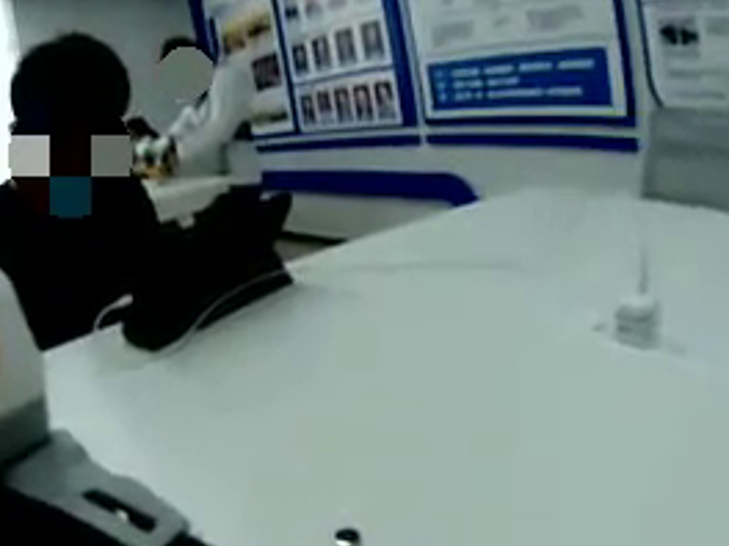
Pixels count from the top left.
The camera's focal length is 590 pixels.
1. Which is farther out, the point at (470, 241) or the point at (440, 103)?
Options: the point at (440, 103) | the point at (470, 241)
the point at (440, 103)
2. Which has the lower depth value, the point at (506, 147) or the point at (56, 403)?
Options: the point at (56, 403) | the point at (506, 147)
the point at (56, 403)
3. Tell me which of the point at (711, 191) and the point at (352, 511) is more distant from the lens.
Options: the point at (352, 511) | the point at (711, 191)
the point at (711, 191)
